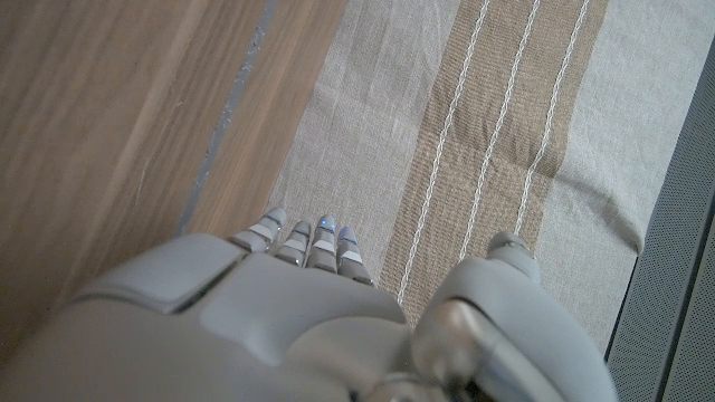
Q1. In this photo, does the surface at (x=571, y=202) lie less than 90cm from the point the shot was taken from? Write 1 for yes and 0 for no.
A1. 1

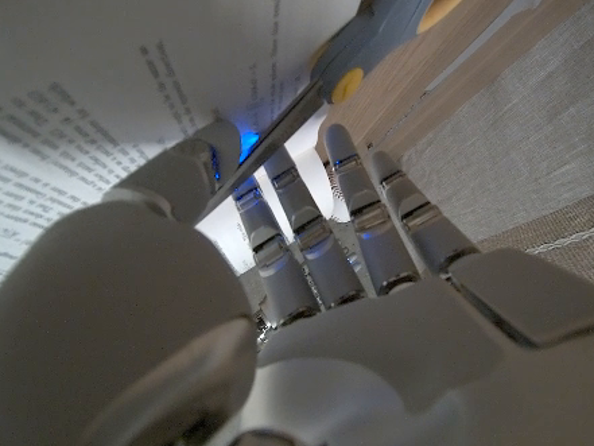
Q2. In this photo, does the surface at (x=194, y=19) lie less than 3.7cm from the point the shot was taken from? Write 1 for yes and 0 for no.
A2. 0

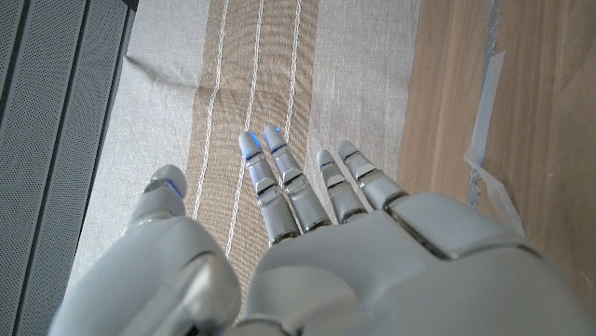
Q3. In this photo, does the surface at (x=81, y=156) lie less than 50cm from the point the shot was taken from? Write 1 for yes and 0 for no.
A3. 0

